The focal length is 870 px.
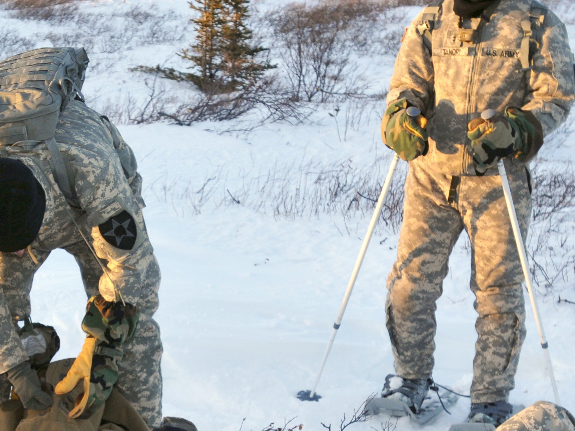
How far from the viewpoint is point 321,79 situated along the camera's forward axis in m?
12.9

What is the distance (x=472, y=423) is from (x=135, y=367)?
1.65 meters

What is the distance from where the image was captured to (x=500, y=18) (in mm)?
4404

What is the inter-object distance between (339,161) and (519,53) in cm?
503

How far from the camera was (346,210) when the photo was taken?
7.63 metres

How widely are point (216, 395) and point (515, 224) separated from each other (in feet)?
5.52

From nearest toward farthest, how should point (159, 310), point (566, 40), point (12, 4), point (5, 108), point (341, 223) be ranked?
1. point (5, 108)
2. point (566, 40)
3. point (159, 310)
4. point (341, 223)
5. point (12, 4)

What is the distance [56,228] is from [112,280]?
33 centimetres

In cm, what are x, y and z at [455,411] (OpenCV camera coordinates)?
(86, 102, 463)

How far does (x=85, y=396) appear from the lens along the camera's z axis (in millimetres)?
3414

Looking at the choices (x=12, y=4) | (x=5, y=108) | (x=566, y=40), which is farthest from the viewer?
(x=12, y=4)

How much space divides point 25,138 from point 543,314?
3.73m

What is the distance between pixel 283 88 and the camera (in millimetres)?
12730

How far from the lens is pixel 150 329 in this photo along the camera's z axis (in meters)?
3.72

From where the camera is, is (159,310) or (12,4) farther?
(12,4)

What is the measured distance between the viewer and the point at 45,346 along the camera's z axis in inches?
149

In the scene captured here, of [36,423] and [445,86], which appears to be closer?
[36,423]

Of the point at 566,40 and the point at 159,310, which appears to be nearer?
the point at 566,40

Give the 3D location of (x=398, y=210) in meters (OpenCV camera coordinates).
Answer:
(0.91, -0.03, 7.68)

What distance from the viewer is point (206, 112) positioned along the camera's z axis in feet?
36.9

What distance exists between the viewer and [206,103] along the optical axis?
1149 centimetres

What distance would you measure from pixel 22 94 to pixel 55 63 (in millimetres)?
279

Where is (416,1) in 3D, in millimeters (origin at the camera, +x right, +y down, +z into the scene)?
(2782, -4736, 20960)
